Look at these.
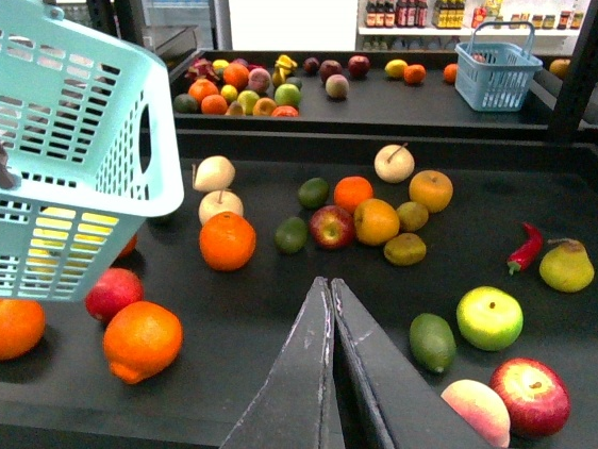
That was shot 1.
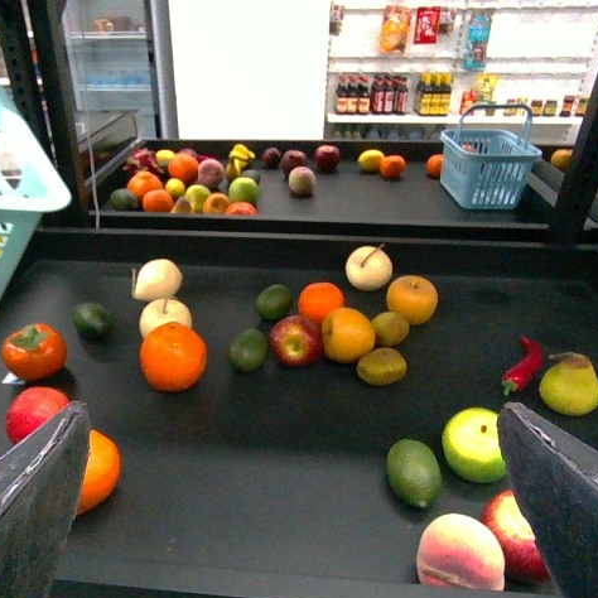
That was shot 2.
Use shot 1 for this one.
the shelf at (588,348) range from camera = 59.2 cm
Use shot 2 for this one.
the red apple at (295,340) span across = 8.0 cm
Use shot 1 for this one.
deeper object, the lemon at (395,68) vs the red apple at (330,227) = The lemon
